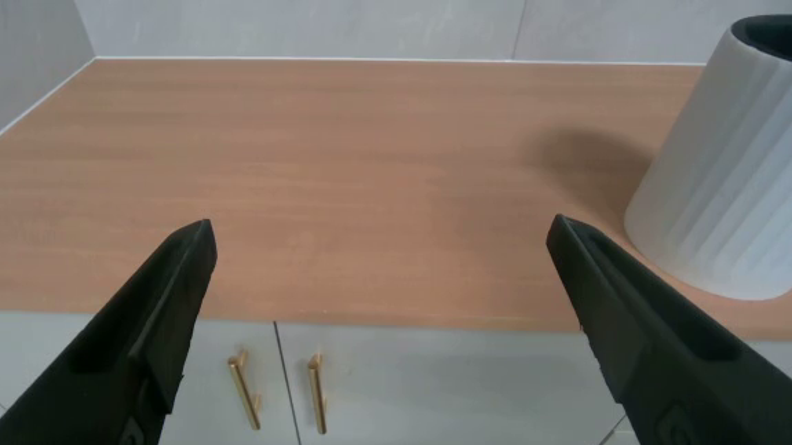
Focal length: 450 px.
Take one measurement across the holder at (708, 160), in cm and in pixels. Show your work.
Physical size ≈ 20.9 cm
Endpoints: (708, 61), (708, 291)
Size in pixels = 291 − 61 = 230 px
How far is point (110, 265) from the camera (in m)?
0.452
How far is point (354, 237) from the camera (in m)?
0.484
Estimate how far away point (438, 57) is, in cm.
86.4
